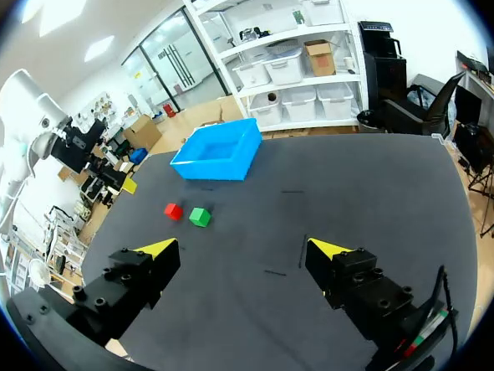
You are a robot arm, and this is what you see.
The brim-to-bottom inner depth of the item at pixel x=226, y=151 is 0.069 meters.
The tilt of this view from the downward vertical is 46 degrees.
